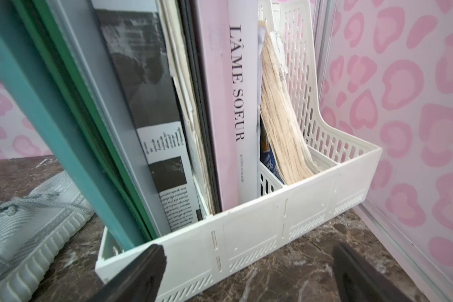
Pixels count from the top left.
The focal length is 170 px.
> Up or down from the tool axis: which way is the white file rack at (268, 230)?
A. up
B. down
B. down
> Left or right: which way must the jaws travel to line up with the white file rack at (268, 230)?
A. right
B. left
A. right
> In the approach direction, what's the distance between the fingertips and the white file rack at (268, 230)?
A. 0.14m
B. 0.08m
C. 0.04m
B. 0.08m
